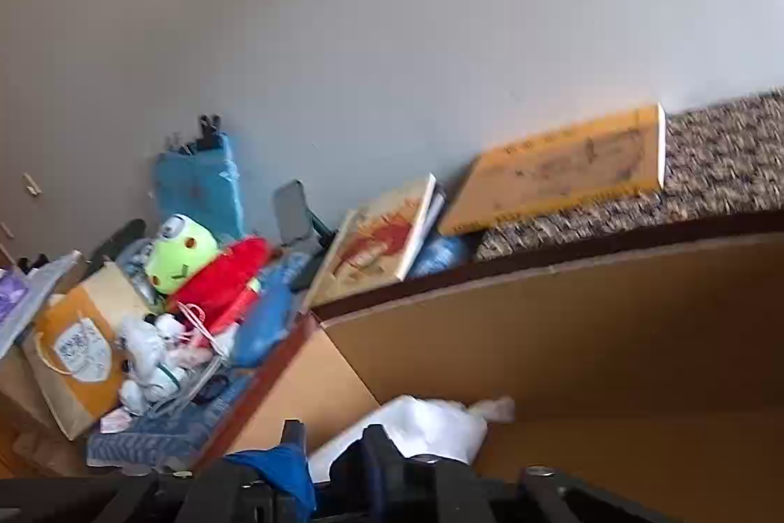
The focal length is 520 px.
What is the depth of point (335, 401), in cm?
33.0
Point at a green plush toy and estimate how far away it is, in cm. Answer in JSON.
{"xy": [185, 247], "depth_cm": 78.4}
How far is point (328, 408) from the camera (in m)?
0.325
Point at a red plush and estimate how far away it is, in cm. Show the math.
Location: (216, 285)
Edge pixels: (206, 264), (238, 296)
Apparent size = sqrt((238 - 206)**2 + (296 - 264)**2) = 45 px
Physical size ~ 6.7 cm
Depth = focal length * physical size / apparent size = 520 * 6.7 / 45 = 77.4 cm
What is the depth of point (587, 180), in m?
0.456
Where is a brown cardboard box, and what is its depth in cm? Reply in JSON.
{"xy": [712, 371], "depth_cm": 19.8}
